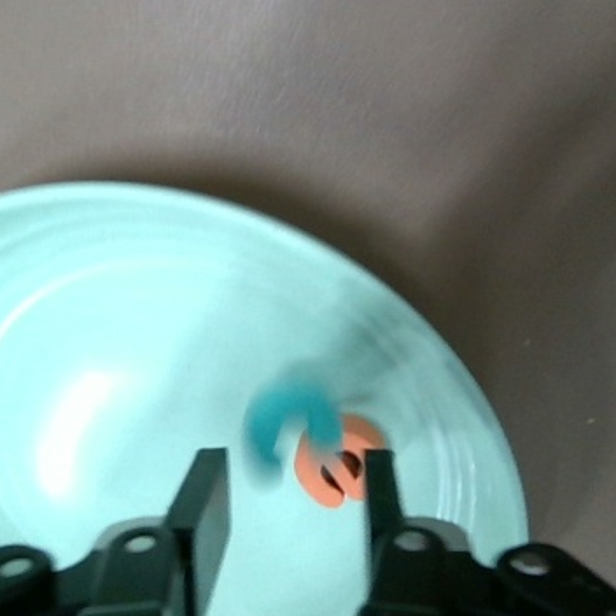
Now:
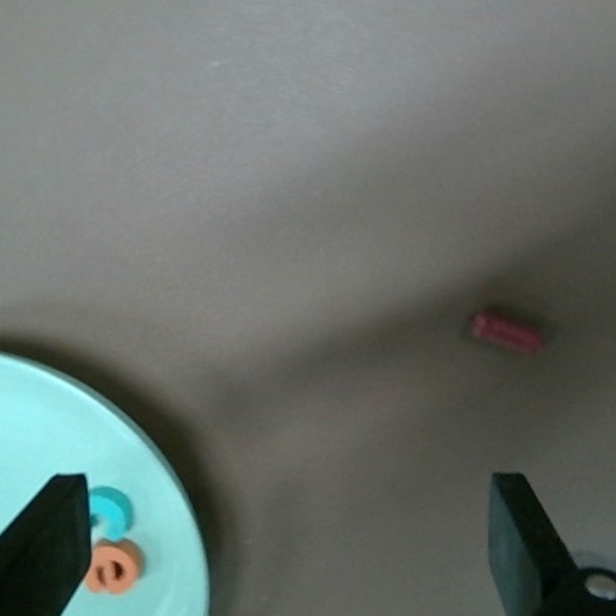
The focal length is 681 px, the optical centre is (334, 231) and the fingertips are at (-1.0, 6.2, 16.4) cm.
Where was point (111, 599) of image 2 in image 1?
[354, 505]
